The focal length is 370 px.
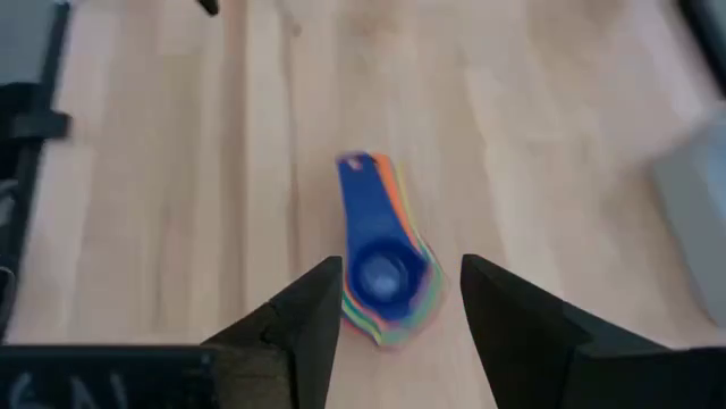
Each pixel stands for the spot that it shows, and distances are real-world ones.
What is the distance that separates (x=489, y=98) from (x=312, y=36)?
20.3 centimetres

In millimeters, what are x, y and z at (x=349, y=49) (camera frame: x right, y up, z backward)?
(-15, 171, -398)

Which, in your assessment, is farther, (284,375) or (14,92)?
(14,92)

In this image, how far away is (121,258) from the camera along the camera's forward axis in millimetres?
311

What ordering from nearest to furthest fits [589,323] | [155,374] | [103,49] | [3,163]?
1. [155,374]
2. [589,323]
3. [3,163]
4. [103,49]

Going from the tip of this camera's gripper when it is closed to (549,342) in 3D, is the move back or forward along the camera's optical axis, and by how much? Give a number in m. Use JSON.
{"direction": "back", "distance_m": 0.046}

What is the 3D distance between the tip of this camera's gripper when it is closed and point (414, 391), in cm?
22.7

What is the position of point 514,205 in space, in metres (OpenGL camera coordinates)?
(0.145, 0.002, -0.352)

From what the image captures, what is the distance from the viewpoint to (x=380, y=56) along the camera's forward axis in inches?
15.68

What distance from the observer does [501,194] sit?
0.355m

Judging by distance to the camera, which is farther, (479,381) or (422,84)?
(422,84)

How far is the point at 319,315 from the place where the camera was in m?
0.074

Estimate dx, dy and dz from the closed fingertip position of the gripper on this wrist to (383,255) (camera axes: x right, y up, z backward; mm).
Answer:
(4, -16, -156)

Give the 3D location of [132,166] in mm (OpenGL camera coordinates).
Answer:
(-216, 38, -339)

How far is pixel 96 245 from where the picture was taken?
31.3 centimetres

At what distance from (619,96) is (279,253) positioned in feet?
1.323

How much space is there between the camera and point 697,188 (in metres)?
0.327

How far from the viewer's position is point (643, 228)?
353 mm

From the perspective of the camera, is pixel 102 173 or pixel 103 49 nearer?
pixel 102 173

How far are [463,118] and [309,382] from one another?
1.160 ft

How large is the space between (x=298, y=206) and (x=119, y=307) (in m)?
0.168

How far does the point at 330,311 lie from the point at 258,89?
339 millimetres

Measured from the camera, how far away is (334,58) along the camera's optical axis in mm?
393

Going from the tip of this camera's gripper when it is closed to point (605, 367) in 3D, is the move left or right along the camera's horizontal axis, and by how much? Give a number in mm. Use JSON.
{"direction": "right", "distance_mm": 23}

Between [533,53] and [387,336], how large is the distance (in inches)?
14.05

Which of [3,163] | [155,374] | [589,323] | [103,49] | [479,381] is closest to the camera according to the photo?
[155,374]

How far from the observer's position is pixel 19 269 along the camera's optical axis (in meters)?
0.303
